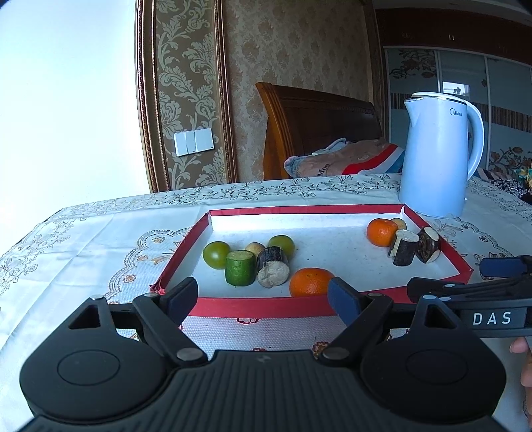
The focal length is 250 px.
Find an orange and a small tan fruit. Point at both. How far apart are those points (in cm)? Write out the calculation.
Orange: pixel (311, 282), depth ≈ 20.6 cm
Small tan fruit: pixel (254, 248), depth ≈ 28.2 cm
Offset across the image ≈ 5.5 cm
Depth offset = 28.2 - 20.6 = 7.6 cm
Straight-line distance = √(offset across the image² + depth offset²) = √(5.5² + 7.6²) = 9.4 cm
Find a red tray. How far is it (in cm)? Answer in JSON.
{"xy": [266, 307], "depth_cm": 20.4}
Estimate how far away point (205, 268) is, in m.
0.292
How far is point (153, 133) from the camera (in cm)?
77.1
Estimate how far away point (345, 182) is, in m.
0.591
